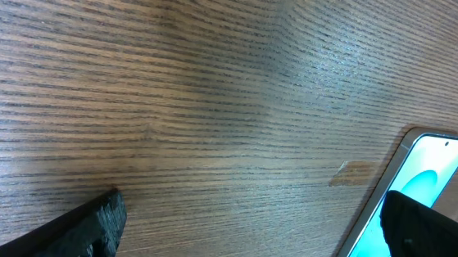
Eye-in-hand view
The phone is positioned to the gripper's right.
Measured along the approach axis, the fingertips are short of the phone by 0.067 m.
